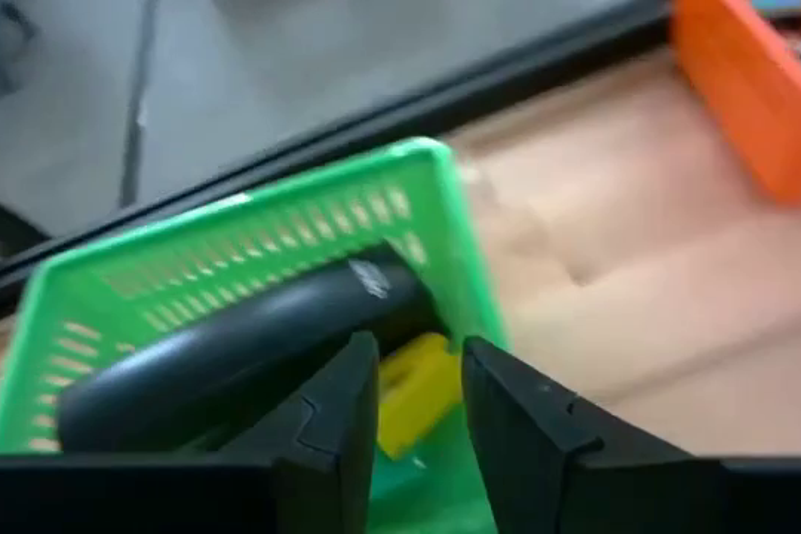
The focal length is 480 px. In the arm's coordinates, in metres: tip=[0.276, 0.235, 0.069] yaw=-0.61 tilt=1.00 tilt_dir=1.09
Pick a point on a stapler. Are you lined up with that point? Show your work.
Stapler: at (242, 356)
Going straight down, the gripper lands at: (439, 416)
Gap right in the picture ≈ -0.051 m
Gap up in the picture ≈ 0.011 m
Picture right, in the arm's axes = (cos(yaw), sin(yaw)) = (cos(-0.61), sin(-0.61)) = (0.820, -0.573)
Picture up, in the arm's axes = (-sin(yaw), cos(yaw)) = (0.573, 0.820)
Move = gap right * picture right + gap up * picture up = -0.051 * (0.820, -0.573) + 0.011 * (0.573, 0.820) = (-0.036, 0.038) m
New position = tip + move = (0.276, 0.235) + (-0.036, 0.038) = (0.240, 0.273) m
Distance to move = sqrt((-0.036)^2 + 0.038^2) = 0.052 m
Lined up (within 0.02 m)? 0.052 >= 0.02, so no
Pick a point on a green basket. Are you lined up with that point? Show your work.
Green basket: at (376, 199)
Going straight down, the gripper lands at: (439, 416)
Gap right in the picture ≈ -0.013 m
Gap up in the picture ≈ 0.063 m
Picture right, in the arm's axes = (cos(yaw), sin(yaw)) = (cos(-0.61), sin(-0.61)) = (0.820, -0.573)
Picture up, in the arm's axes = (-sin(yaw), cos(yaw)) = (0.573, 0.820)
Move = gap right * picture right + gap up * picture up = -0.013 * (0.820, -0.573) + 0.063 * (0.573, 0.820) = (0.025, 0.059) m
New position = tip + move = (0.276, 0.235) + (0.025, 0.059) = (0.301, 0.294) m
Distance to move = sqrt(0.025^2 + 0.059^2) = 0.064 m
Lined up (within 0.02 m)? 0.064 >= 0.02, so no
